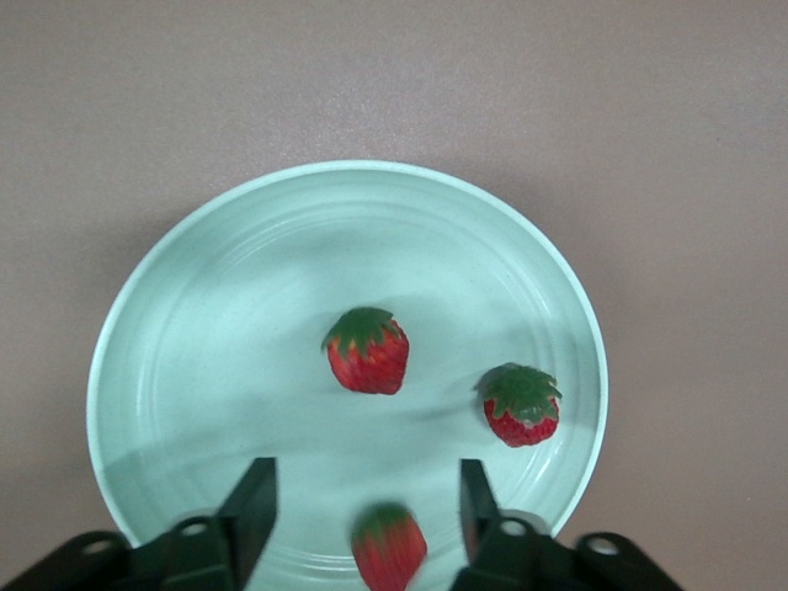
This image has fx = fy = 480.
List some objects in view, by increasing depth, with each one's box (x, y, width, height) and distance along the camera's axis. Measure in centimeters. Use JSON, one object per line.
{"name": "red strawberry", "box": [323, 308, 86, 86], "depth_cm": 17.3}
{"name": "light green plate", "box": [87, 161, 520, 430], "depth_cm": 18.3}
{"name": "red strawberry", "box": [478, 363, 83, 84], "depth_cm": 18.8}
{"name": "red strawberry", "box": [351, 502, 76, 89], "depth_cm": 19.6}

